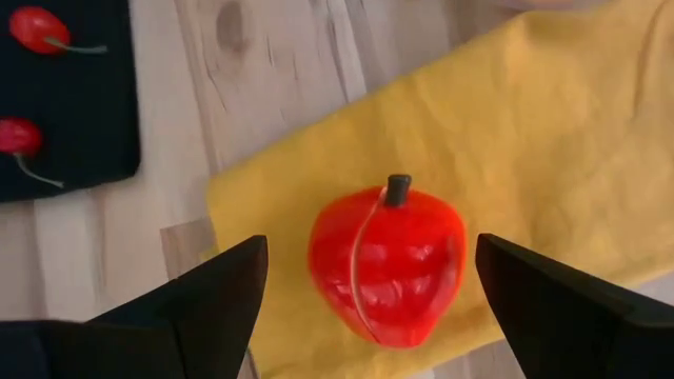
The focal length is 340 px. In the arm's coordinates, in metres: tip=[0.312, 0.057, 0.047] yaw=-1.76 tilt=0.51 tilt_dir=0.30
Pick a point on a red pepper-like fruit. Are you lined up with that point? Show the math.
Red pepper-like fruit: at (384, 266)
Spot straight below the gripper: (379, 247)
Error right in the image ≈ 0.002 m
Error up in the image ≈ -0.007 m
Image right, in the arm's axes = (cos(yaw), sin(yaw)) = (cos(-1.76), sin(-1.76)) = (-0.188, -0.982)
Image up, in the arm's axes = (-sin(yaw), cos(yaw)) = (0.982, -0.188)
Move = error right · image right + error up · image up = 0.002 · (-0.188, -0.982) + (-0.007) · (0.982, -0.188) = (-0.007, -0.001) m
Target = tip + move = (0.312, 0.057) + (-0.007, -0.001) = (0.305, 0.056) m
Length of the move = √((-0.007)² + (-0.001)²) = 0.007 m
Lined up (within 0.02 m)? 0.007 < 0.02, so yes
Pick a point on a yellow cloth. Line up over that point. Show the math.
Yellow cloth: at (527, 137)
Spot straight below the gripper: (379, 247)
Error right in the image ≈ 0.057 m
Error up in the image ≈ 0.043 m
Image right, in the arm's axes = (cos(yaw), sin(yaw)) = (cos(-1.76), sin(-1.76)) = (-0.188, -0.982)
Image up, in the arm's axes = (-sin(yaw), cos(yaw)) = (0.982, -0.188)
Move = error right · image right + error up · image up = 0.057 · (-0.188, -0.982) + 0.043 · (0.982, -0.188) = (0.032, -0.064) m
Target = tip + move = (0.312, 0.057) + (0.032, -0.064) = (0.344, -0.007) m
Length of the move = √(0.032² + (-0.064)²) = 0.072 m
Lined up to begin with (within 0.02 m)? 0.072 ≥ 0.02, so no
